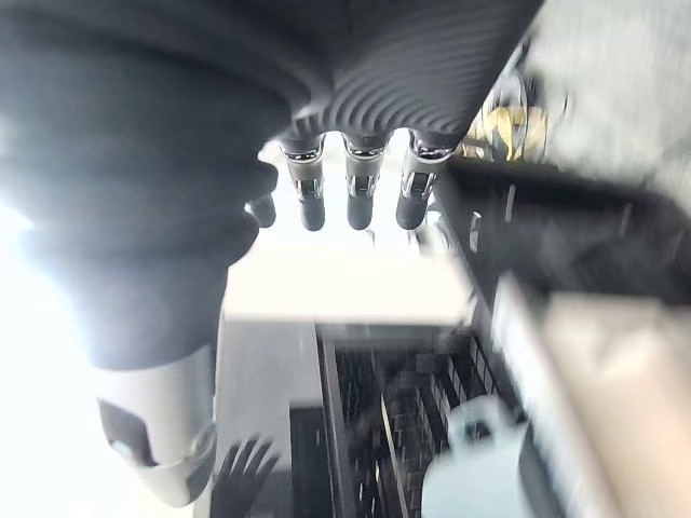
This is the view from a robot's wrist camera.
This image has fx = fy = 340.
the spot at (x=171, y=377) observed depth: 0.068 m.
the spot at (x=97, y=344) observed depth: 0.061 m.
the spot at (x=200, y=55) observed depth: 0.045 m.
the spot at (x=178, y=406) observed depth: 0.072 m.
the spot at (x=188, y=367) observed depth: 0.069 m.
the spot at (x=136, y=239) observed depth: 0.052 m.
